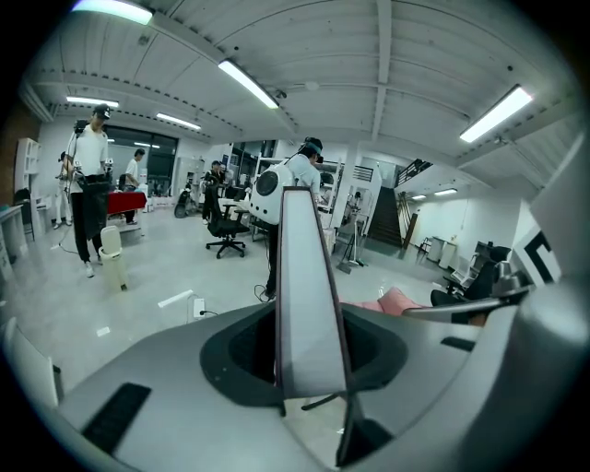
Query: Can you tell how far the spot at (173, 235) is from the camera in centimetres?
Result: about 212cm
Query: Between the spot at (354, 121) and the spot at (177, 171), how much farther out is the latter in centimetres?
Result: about 123cm
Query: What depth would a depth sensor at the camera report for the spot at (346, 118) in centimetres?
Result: about 225cm
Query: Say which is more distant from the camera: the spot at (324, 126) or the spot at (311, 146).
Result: the spot at (324, 126)
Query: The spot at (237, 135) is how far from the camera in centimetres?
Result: about 376cm
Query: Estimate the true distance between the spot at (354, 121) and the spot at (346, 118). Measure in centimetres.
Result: about 18cm
